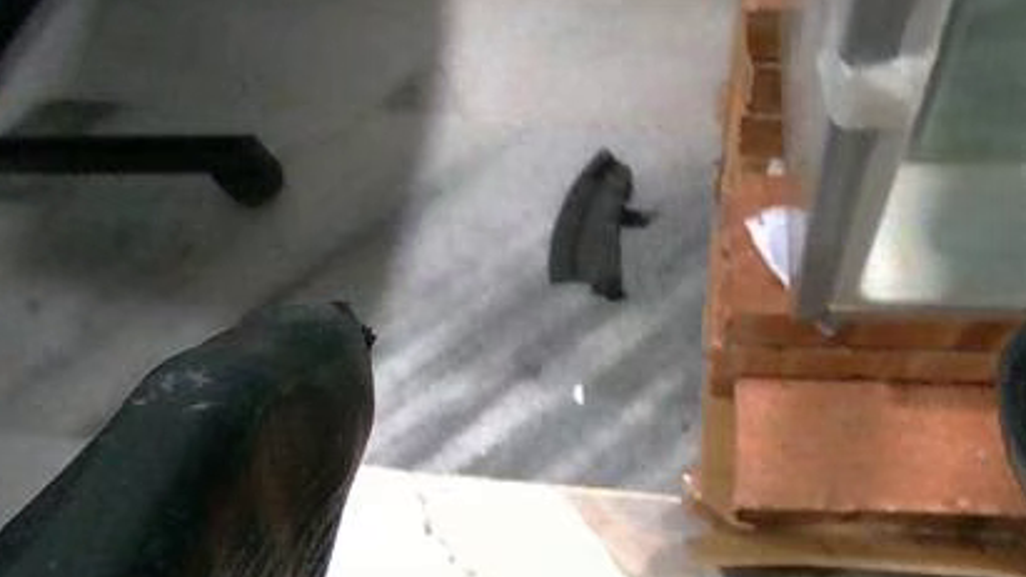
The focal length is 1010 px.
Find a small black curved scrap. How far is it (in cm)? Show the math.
Pixel: (592, 223)
Edge pixels: (581, 282), (623, 162)
Size in pixels = √((623 - 581)² + (282 - 162)²) = 127 px
Real size ≈ 11.0 cm
Depth = focal length · real size / size in pixels = 1010 · 11.0 / 127 = 87.5 cm
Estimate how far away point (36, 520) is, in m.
0.062
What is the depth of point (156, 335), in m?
0.841
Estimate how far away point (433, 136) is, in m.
0.877
